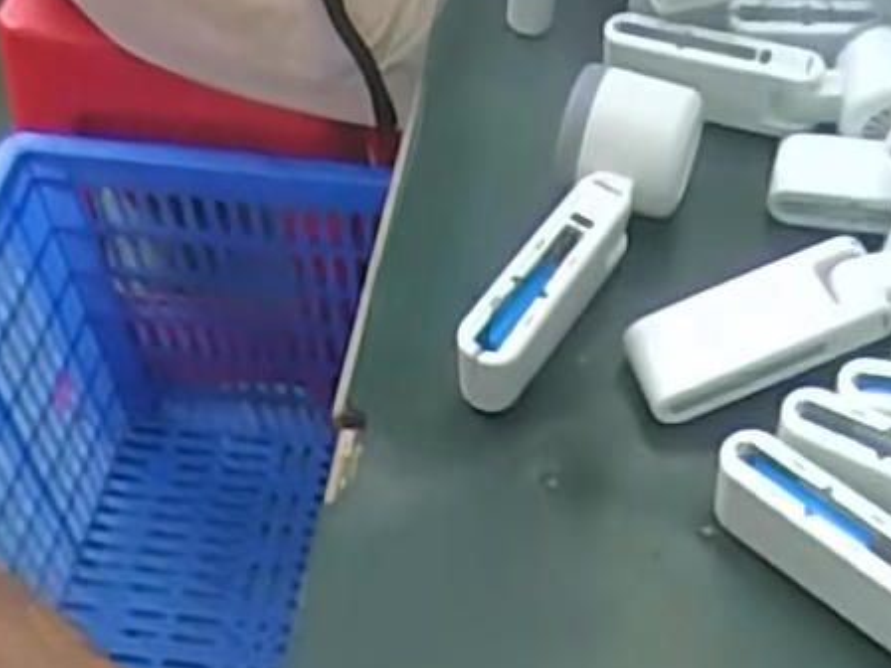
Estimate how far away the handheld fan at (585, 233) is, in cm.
51.0
